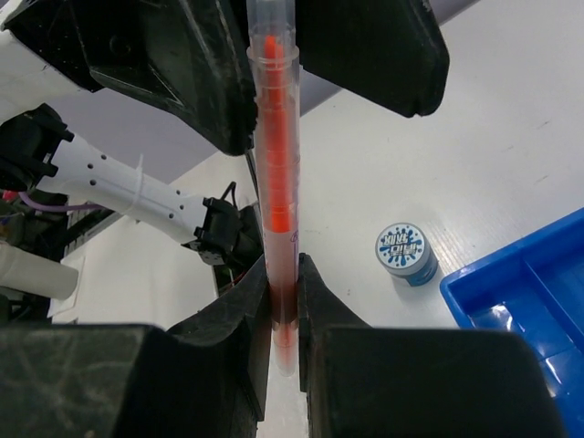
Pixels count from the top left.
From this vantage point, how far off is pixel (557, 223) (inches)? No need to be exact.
14in

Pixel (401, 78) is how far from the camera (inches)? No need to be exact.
3in

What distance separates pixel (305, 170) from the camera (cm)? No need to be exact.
67cm

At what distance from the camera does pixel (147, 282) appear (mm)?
741mm

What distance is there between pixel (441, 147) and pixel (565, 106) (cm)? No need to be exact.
17cm

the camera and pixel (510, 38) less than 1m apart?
yes

